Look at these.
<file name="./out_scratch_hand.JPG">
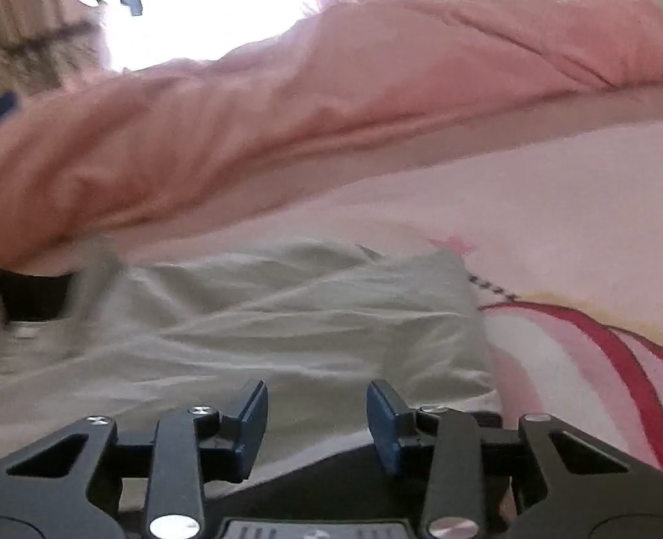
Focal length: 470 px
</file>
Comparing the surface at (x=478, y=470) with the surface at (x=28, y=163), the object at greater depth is the surface at (x=28, y=163).
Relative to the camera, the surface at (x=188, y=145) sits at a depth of 53.6 centimeters.
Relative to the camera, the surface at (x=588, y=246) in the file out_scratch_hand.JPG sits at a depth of 27.4 centimeters.
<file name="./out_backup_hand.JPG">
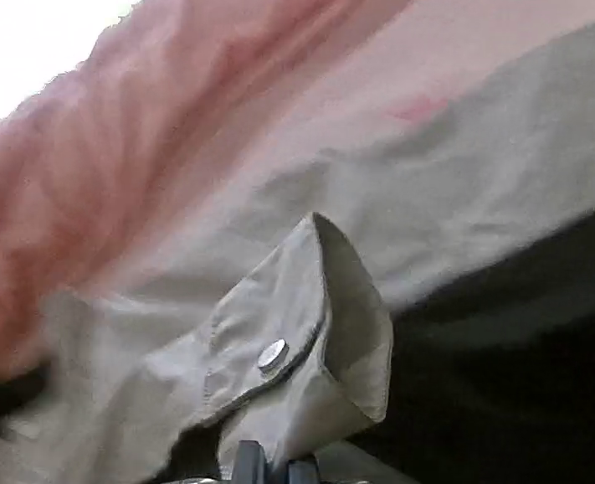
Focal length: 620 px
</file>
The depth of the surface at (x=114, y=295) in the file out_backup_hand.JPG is 40.8 centimeters.
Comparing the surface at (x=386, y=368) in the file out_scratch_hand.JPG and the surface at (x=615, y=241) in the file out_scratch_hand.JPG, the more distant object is the surface at (x=615, y=241) in the file out_scratch_hand.JPG.
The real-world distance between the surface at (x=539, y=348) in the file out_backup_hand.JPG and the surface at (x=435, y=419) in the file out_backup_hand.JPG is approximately 4.0 centimeters.
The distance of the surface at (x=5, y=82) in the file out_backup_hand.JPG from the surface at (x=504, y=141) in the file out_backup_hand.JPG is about 280.4 centimeters.
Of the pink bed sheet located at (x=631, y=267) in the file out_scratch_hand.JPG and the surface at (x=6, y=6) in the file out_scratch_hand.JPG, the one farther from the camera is the surface at (x=6, y=6) in the file out_scratch_hand.JPG.
